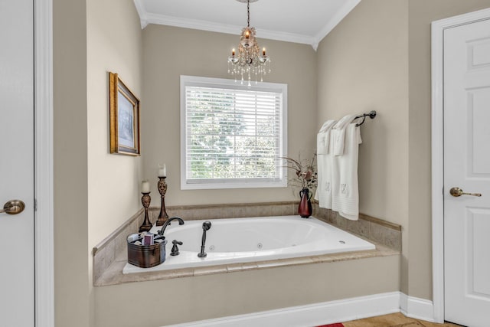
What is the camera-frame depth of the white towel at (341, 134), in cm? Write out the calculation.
Opposite edges: (347, 115), (333, 155)
Actual span parallel to the image plane ≈ 40.4 cm
Span in the image = √((347 − 333)² + (155 − 115)²) = 42 px
Focal length ≈ 230 px
Depth = focal length × actual span / span in the image = 230 × 40.4 / 42 = 221.2 cm
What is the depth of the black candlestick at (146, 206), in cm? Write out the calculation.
Opposite edges: (148, 192), (145, 231)
Actual span parallel to the image plane ≈ 38.1 cm
Span in the image = √((148 − 145)² + (231 − 192)²) = 39 px
Depth = focal length × actual span / span in the image = 230 × 38.1 / 39 = 224.7 cm
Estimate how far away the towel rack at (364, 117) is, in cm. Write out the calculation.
Opposite edges: (353, 120), (376, 111)
Actual span parallel to the image plane ≈ 21.6 cm
Span in the image = √((376 − 353)² + (120 − 111)²) = 25 px
Depth = focal length × actual span / span in the image = 230 × 21.6 / 25 = 198.7 cm
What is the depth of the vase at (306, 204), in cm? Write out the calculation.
Opposite edges: (305, 188), (305, 218)
Actual span parallel to the image plane ≈ 35.0 cm
Span in the image = 218 − 188 = 30 px
Depth = focal length × actual span / span in the image = 230 × 35.0 / 30 = 268.3 cm
